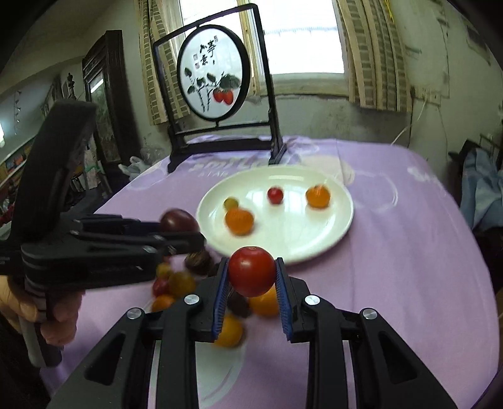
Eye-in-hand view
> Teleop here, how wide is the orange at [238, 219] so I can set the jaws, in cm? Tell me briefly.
Looks like 4 cm.
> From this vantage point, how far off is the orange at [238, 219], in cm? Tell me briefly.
28 cm, roughly.
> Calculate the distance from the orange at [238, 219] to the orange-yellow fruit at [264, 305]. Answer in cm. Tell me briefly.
Roughly 13 cm.
